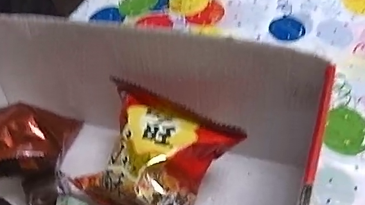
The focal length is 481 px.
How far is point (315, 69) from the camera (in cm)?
27.9
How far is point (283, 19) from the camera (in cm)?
46.9
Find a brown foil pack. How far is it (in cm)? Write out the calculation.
Location: (15, 141)
Endpoints: (7, 176), (28, 104)
Size in pixels = √((28 - 7)² + (176 - 104)²) = 75 px
Physical size ≈ 5.6 cm
Depth = focal length · physical size / size in pixels = 481 · 5.6 / 75 = 35.9 cm
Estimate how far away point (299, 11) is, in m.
0.47
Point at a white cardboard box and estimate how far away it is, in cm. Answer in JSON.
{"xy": [157, 54], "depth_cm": 33.0}
